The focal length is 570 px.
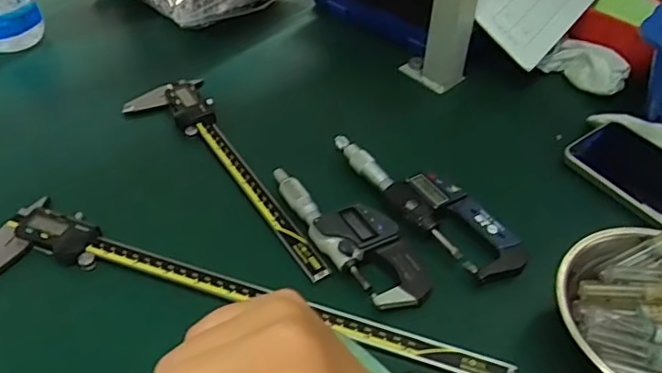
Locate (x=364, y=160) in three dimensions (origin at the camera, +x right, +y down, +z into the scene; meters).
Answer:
(0.028, -0.022, 0.476)

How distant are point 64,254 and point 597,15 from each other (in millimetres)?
573

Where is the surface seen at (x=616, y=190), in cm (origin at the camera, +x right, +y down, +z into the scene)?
(23.4, 0.3, 46.3)

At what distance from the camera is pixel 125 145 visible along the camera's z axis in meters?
0.520

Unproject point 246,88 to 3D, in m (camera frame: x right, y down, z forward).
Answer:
(-0.099, -0.115, 0.660)

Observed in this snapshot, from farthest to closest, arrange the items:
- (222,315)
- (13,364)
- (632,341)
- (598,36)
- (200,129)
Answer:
(598,36), (200,129), (13,364), (632,341), (222,315)

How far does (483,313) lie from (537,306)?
44 millimetres

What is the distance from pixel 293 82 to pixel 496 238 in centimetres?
31.1

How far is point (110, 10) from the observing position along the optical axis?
755mm

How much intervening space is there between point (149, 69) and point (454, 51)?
1.213 feet

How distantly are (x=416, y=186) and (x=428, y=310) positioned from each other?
4.20 inches

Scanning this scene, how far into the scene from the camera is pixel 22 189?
484 millimetres

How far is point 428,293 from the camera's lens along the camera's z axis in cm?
39.6

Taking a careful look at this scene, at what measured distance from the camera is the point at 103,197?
1.536ft

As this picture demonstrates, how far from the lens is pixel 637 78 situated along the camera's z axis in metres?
0.551

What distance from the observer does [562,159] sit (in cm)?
50.2

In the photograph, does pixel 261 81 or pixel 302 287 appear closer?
pixel 302 287

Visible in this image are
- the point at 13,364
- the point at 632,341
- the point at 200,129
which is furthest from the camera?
the point at 200,129

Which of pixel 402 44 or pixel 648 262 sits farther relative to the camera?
pixel 402 44

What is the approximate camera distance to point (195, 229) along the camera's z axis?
1.459ft

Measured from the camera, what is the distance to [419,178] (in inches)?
17.99

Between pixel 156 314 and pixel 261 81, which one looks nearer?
pixel 156 314

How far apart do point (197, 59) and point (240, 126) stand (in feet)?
0.328
